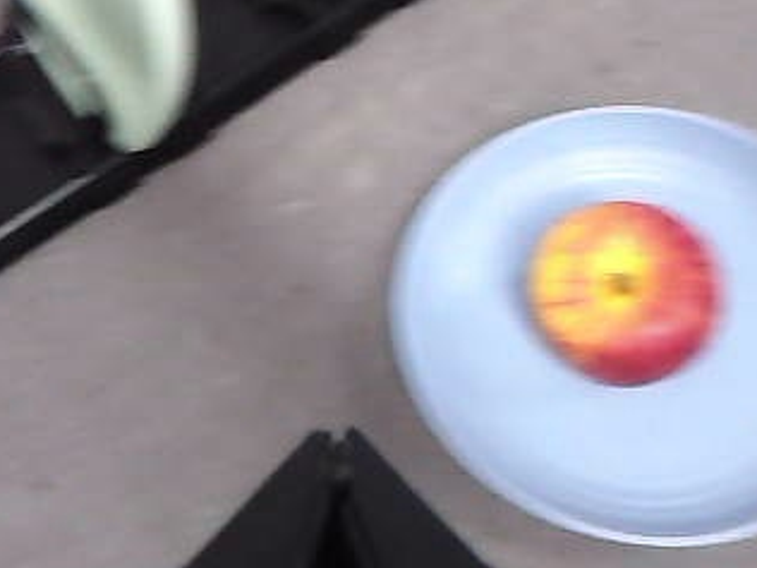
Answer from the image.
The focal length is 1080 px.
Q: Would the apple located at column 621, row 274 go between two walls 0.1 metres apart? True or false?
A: true
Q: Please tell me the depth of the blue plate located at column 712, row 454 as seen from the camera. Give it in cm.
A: Its depth is about 43.8 centimetres.
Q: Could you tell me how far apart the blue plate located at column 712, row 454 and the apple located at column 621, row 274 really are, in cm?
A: Roughly 8.5 centimetres.
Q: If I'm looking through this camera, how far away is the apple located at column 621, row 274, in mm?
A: Close to 422 millimetres.
